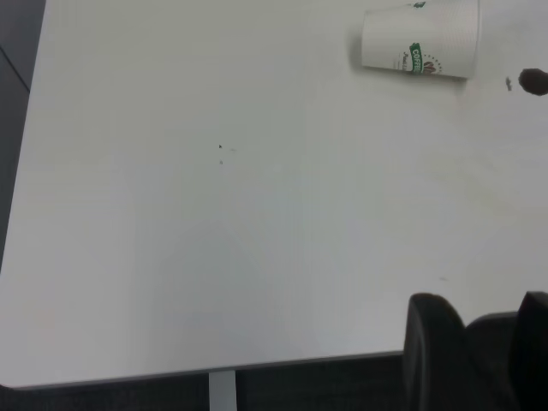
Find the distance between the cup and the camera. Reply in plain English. The depth is 55.4 cm.
